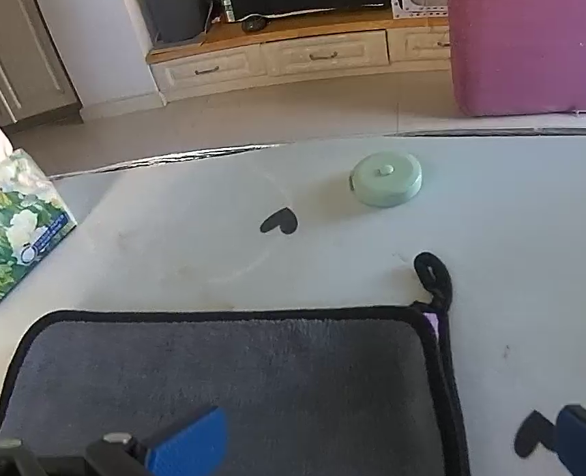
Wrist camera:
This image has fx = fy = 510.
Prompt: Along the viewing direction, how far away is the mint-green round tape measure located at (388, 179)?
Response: Around 348 millimeters.

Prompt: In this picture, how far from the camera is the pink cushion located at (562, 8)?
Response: 1278 millimeters from the camera.

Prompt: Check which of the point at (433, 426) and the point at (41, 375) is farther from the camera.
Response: Looks like the point at (41, 375).

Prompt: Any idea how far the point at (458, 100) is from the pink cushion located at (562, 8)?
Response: Around 468 millimeters, point to point.

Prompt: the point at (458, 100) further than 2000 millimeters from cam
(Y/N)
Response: N

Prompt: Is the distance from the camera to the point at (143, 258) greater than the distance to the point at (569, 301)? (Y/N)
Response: Y

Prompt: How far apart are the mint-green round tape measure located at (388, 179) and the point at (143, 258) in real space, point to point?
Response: Around 188 millimeters, point to point.

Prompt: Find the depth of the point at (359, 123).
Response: About 1663 millimeters.

